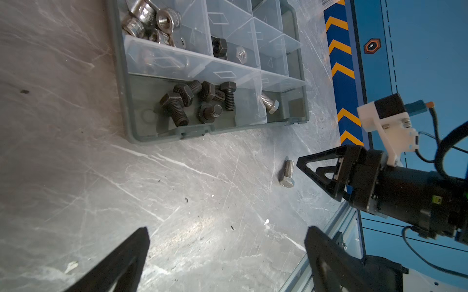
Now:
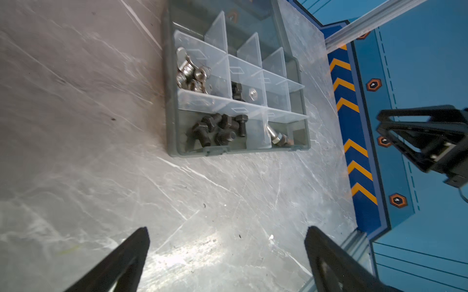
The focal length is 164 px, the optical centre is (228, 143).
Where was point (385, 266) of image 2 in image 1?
[370, 229]
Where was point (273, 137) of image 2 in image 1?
[269, 107]
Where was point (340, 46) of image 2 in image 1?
[337, 1]
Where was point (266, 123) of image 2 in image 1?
[259, 92]
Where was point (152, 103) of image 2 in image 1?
[94, 66]
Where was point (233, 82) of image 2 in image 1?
[215, 38]
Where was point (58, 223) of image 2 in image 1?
out of view
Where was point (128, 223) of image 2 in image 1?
[74, 241]
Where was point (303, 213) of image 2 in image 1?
[298, 191]
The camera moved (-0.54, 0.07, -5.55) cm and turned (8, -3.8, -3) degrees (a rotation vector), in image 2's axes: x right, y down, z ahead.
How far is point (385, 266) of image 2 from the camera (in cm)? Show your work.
In image 1: (370, 229)
Lens distortion: small, but non-square pixels can throw off triangulation
Depth by eye ≈ 59.4 cm
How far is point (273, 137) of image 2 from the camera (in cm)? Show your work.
In image 1: (269, 107)
Lens distortion: small
With the camera's turn undone = (269, 107) rotated by (-8, 3.8, 3) degrees = (281, 132)
Parallax in x = 281 − 273 = 8 px, too small to triangulate
Depth by eye ≈ 32.5 cm
